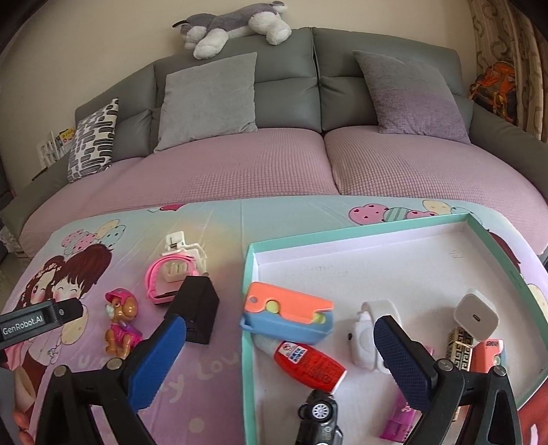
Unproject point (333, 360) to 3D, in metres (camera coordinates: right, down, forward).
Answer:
(0.042, 0.095, 0.132)

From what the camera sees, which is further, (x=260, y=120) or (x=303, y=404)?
(x=260, y=120)

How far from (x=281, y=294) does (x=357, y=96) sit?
0.845 metres

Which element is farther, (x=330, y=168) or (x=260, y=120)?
(x=260, y=120)

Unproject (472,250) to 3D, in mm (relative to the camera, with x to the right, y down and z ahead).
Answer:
(252, 26, 205)

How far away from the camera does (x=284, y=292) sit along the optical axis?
0.164 metres

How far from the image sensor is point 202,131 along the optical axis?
731 millimetres

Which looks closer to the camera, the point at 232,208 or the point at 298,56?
the point at 232,208

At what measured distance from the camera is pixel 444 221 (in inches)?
8.84

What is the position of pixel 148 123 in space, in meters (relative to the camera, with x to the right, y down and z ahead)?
(-0.612, -0.507, 0.925)

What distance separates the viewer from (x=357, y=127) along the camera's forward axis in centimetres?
74.4

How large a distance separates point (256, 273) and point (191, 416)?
153 mm

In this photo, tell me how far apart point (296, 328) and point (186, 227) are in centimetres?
23.5

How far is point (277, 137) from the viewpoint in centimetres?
66.6

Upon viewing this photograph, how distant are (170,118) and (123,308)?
0.771 m

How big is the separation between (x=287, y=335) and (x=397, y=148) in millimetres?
544

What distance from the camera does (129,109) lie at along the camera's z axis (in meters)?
0.897

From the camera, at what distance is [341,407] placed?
0.378 ft

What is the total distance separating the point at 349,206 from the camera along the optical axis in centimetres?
31.3

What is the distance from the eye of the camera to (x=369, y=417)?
0.341ft

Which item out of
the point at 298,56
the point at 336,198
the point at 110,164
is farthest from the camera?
the point at 110,164

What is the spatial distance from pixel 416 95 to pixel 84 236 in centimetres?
102.9

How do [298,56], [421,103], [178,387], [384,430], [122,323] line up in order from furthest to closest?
[298,56] > [421,103] > [122,323] > [178,387] > [384,430]
